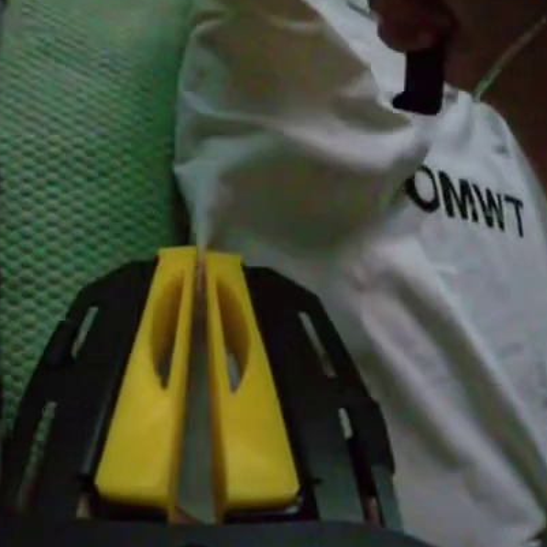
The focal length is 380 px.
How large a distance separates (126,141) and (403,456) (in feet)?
1.182

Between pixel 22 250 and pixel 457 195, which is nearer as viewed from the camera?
pixel 22 250

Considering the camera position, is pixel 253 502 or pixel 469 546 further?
pixel 469 546

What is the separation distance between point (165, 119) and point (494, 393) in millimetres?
451

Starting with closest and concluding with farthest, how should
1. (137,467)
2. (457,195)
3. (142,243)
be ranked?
(137,467) < (142,243) < (457,195)

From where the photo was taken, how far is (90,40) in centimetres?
24.7

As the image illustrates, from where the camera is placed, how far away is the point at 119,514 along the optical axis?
0.059m

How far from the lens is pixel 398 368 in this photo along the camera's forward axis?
0.344 meters

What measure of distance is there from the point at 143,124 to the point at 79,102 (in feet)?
0.165

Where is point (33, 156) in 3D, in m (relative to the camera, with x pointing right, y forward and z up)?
(-0.156, 0.215, 0.080)

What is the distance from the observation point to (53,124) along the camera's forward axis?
22.3cm

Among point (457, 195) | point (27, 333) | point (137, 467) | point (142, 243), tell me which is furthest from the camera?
point (457, 195)

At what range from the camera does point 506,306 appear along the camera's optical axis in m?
0.444

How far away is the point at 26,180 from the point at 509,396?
21.47 inches

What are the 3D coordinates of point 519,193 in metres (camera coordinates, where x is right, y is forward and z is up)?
(0.364, 0.506, 0.116)

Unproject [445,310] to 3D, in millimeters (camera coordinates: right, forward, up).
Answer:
(181, 387, -37)

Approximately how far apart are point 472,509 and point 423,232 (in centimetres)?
32.3

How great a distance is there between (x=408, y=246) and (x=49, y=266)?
317mm

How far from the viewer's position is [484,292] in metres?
0.426

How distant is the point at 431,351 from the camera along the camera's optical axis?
1.211ft

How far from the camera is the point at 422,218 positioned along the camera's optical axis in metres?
0.390

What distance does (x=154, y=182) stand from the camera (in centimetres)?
25.5

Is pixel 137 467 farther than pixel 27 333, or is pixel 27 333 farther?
pixel 27 333
